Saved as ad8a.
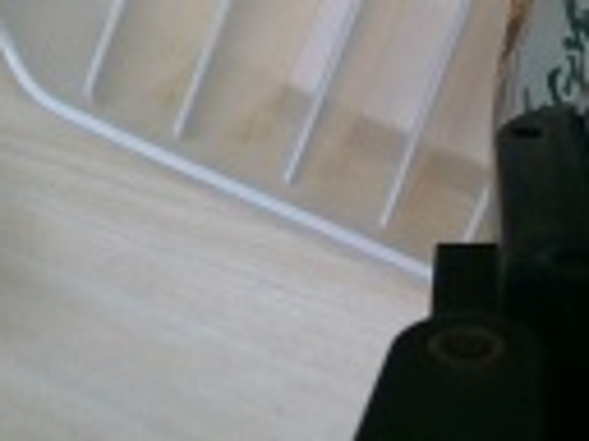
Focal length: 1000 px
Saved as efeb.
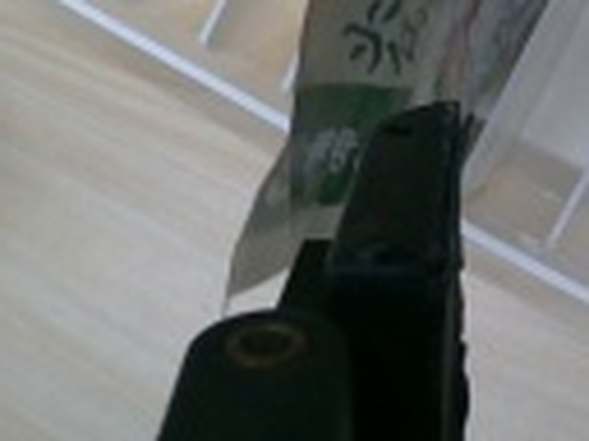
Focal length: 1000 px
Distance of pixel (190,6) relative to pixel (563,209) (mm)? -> 125
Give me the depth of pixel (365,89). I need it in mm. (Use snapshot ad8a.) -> 297
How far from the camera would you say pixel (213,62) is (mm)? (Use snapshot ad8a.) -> 253
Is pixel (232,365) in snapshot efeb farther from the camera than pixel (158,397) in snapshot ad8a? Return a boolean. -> false
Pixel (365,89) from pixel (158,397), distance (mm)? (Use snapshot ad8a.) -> 122
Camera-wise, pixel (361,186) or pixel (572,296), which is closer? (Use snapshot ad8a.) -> pixel (572,296)
